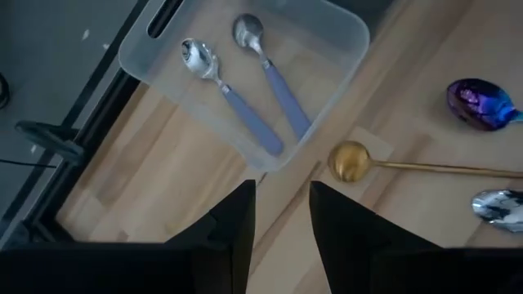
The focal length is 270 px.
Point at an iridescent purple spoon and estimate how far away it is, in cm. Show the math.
Position in the image: (478, 100)
Edge pixels: (471, 125), (497, 86)
Size in the image = sqrt((497 - 471)**2 + (125 - 86)**2) = 47 px
Physical size ~ 3.7 cm
Distance = focal length * physical size / size in the image = 270 * 3.7 / 47 = 21.3 cm
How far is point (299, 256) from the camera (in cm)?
26.5
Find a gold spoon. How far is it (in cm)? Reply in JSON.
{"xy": [351, 162], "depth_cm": 25.8}
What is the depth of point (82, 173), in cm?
34.0
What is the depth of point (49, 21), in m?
1.572
